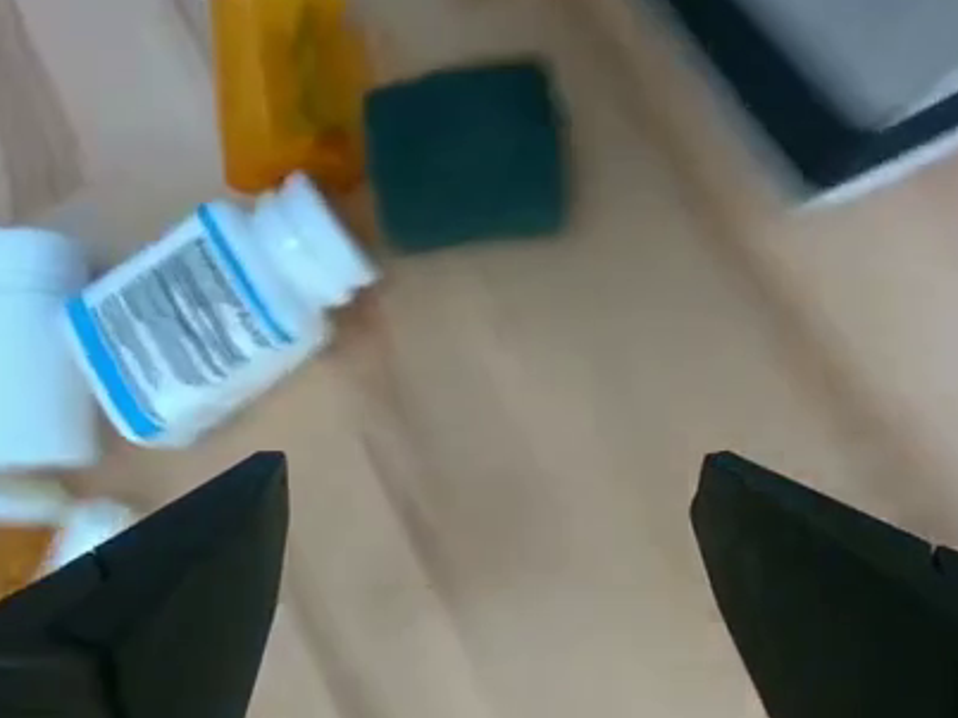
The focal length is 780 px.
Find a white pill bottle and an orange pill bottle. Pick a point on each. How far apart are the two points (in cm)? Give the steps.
White pill bottle: pixel (198, 320), depth ≈ 21.4 cm
Orange pill bottle: pixel (289, 51), depth ≈ 23.1 cm
Offset across the image ≈ 8.4 cm
Depth offset = 23.1 - 21.4 = 1.7 cm
Distance = √(offset across the image² + depth offset²) = √(8.4² + 1.7²) = 8.6 cm
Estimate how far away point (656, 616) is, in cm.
22.0
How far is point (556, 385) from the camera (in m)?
0.233
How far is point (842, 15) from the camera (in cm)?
13.6
